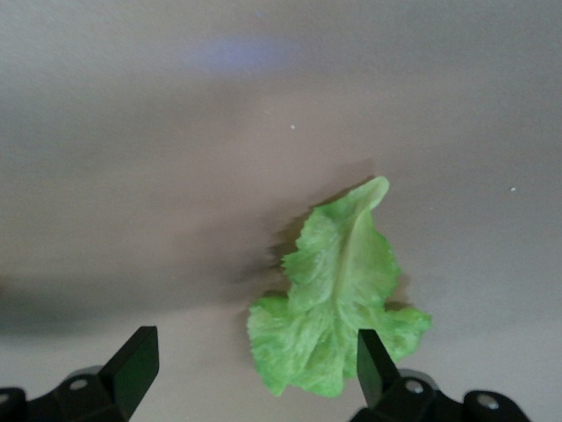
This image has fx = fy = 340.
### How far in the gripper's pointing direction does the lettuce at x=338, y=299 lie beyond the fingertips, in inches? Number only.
1.3

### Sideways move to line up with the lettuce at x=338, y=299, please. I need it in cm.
right: 4.3

